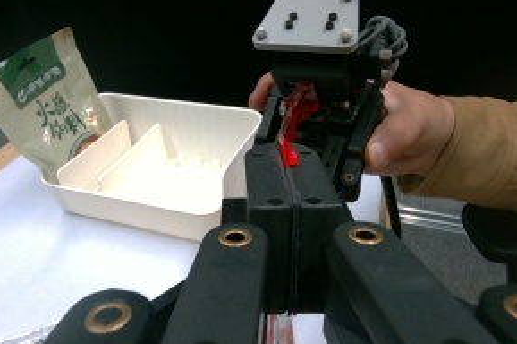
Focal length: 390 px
[request] The white divided tray and the packet seen at (36, 94): which one is nearer to the camera?
[reply] the packet
[request] How wide does the packet seen at (36, 94) measure, in inches? A rough figure will do.
[reply] approx. 5 in
